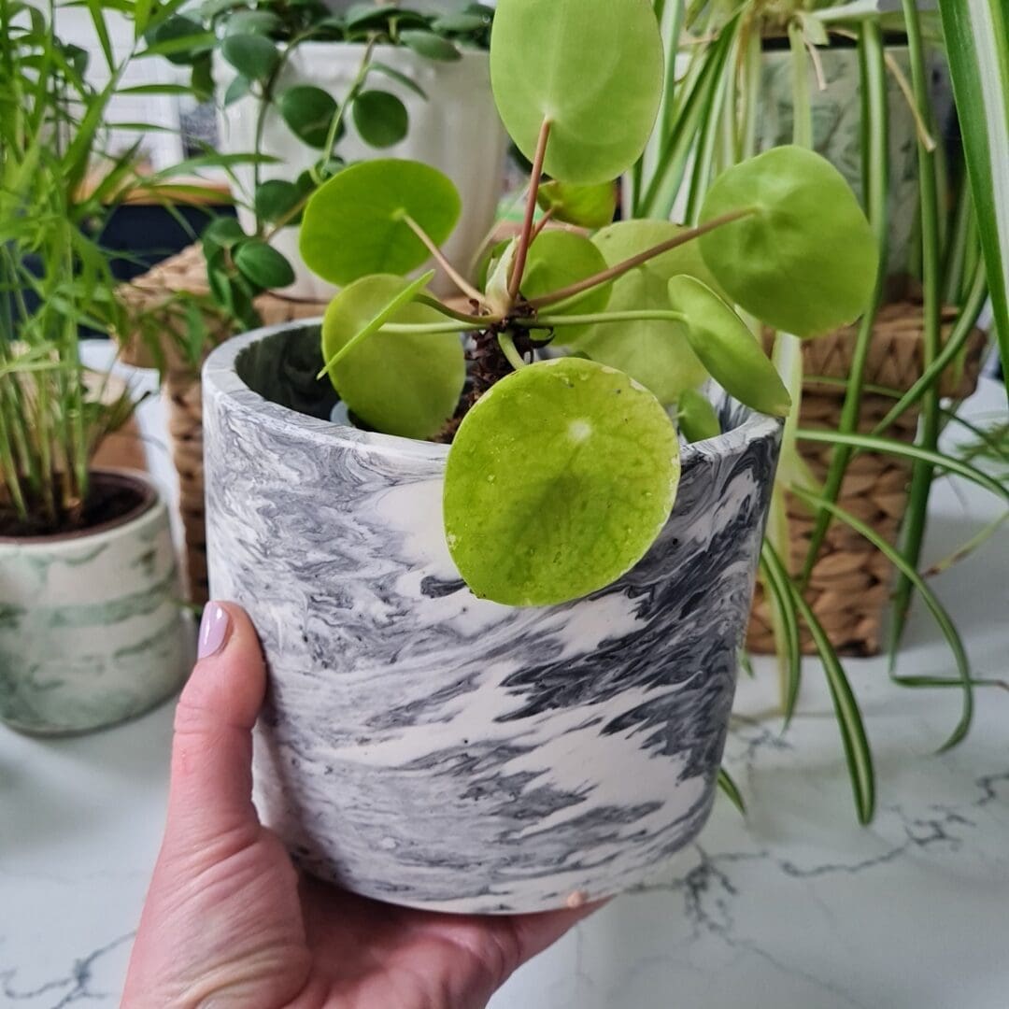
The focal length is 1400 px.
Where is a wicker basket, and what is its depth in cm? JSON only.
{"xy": [865, 477], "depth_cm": 53.5}
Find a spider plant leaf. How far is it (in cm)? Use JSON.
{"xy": [843, 708], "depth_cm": 47.1}
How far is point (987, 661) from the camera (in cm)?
57.2
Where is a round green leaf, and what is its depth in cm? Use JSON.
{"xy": [557, 482], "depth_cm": 30.2}
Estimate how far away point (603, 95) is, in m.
0.315
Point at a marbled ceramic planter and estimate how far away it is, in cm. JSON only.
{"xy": [458, 674], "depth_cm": 33.4}
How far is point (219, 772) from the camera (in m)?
0.378
